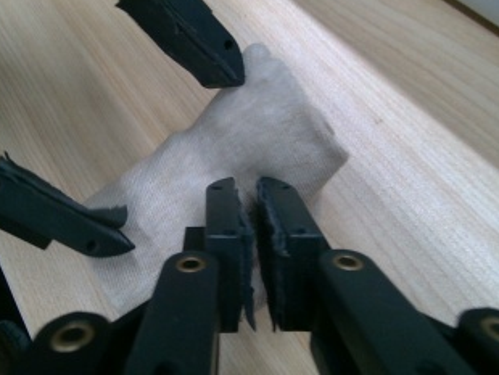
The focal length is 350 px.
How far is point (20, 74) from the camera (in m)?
0.179
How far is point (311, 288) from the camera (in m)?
0.065
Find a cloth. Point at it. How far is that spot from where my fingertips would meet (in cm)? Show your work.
Where the fingertips would meet: pixel (244, 202), depth ≈ 11.2 cm
Cloth: pixel (258, 135), depth ≈ 9.3 cm
Ahead = object depth − fingertip depth = 9.3 − 11.2 = -1.9 cm
Right of the fingertips ≈ 0.2 cm
Down from the fingertips ≈ -1.9 cm
Total distance = √(ahead² + right² + down²) = √((-1.9)² + 0.2² + (-1.9)²) = 2.7 cm
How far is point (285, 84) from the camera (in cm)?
9.4
